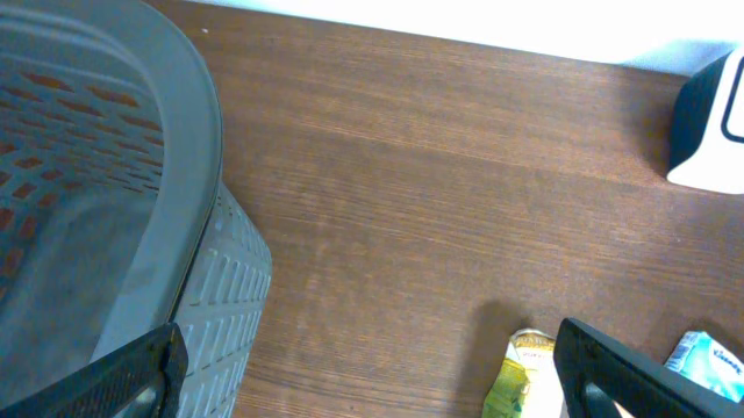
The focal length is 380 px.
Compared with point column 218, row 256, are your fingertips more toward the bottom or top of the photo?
Bottom
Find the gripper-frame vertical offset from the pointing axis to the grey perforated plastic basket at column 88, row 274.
14.7 centimeters down
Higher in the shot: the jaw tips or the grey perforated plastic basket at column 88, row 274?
The grey perforated plastic basket at column 88, row 274
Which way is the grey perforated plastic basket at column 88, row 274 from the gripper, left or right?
Left
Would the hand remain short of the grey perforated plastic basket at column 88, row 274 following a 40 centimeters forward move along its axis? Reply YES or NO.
NO
